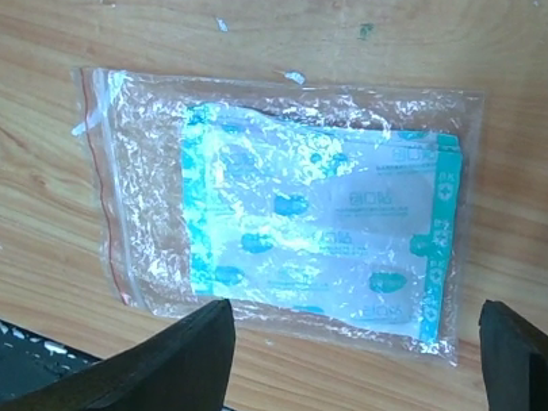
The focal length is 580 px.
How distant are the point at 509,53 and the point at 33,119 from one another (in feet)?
0.536

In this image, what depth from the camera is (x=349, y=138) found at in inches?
6.74

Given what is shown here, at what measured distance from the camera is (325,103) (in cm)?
17.3

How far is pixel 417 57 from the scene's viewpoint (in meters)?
0.158

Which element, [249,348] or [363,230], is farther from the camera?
[249,348]

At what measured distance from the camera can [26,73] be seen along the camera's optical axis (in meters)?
0.217

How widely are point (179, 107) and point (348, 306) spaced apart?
8.4cm

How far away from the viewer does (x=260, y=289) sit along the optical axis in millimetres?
203

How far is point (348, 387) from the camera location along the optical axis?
8.22 inches

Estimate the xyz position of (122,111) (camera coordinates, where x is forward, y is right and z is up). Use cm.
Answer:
(20.4, -4.8, 3.0)

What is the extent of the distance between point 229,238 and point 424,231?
6.7cm

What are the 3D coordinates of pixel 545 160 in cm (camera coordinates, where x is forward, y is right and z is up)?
(15.2, 7.5, 1.3)

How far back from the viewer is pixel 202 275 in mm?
211

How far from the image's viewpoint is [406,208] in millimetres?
170

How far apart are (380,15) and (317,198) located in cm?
5.7

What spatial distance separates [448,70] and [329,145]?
4.1 cm

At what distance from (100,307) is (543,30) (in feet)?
0.629

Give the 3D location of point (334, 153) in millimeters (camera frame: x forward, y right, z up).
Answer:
(174, 19, 15)

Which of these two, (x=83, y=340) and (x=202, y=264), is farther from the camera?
(x=83, y=340)

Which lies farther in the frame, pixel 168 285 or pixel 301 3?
pixel 168 285

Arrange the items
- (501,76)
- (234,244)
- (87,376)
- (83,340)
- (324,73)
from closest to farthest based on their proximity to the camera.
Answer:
(87,376) → (501,76) → (324,73) → (234,244) → (83,340)

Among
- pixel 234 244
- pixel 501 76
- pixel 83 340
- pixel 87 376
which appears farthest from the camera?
pixel 83 340

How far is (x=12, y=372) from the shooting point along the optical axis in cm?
28.4
